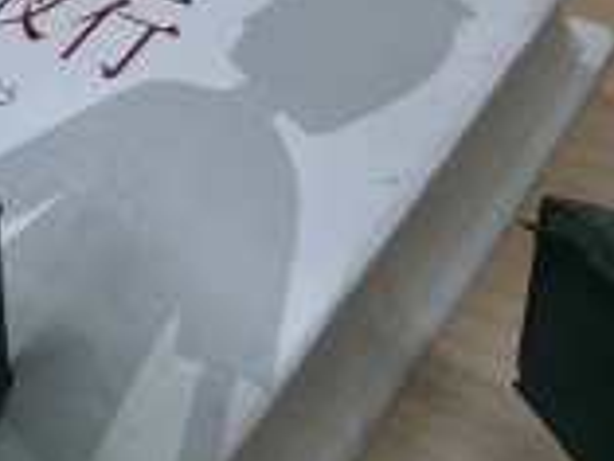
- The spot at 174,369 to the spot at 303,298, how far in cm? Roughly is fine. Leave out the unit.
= 2
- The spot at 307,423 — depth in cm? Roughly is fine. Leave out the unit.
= 13
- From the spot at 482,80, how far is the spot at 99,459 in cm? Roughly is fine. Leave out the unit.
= 7
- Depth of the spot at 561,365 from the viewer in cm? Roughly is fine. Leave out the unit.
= 9
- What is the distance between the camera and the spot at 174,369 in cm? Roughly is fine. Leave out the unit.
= 10
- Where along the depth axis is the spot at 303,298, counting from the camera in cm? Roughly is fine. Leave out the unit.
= 10
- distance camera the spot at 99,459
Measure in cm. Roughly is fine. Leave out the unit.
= 8
